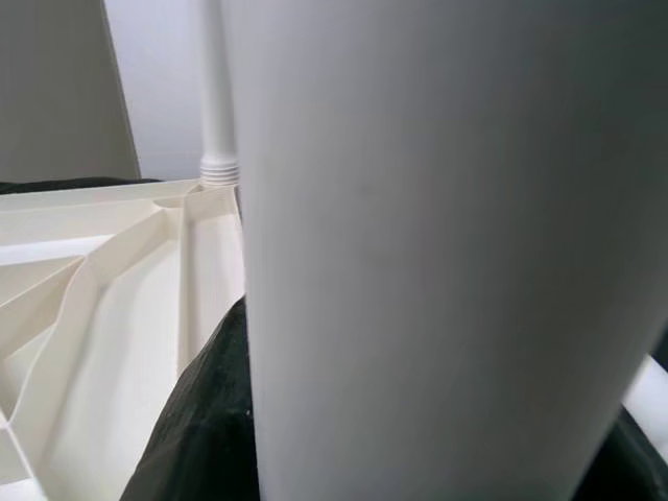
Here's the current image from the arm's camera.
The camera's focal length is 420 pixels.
Given the surface at (52, 431) and the surface at (99, 376), return the one closer to the camera. Answer in a sentence.
=> The surface at (52, 431) is closest.
More than 0.2 m between the camera and the surface at (34, 340)?
=> Yes.
Estimate the distance from the camera to the surface at (434, 118). Report lengths in meters. Answer in a sentence.
=> The camera is 0.05 m from the surface at (434, 118).
Where along the depth axis is the surface at (651, 158), counting from the camera? Report lengths in meters. Tell me briefly.
=> 0.05 m from the camera.
what depth is the surface at (65, 259) at
Report lengths in meters. Answer in a sentence.
=> The camera is 0.34 m from the surface at (65, 259).
Let me know the depth of the surface at (539, 57). Report lengths in meters. Tell me briefly.
=> Approximately 0.04 m.
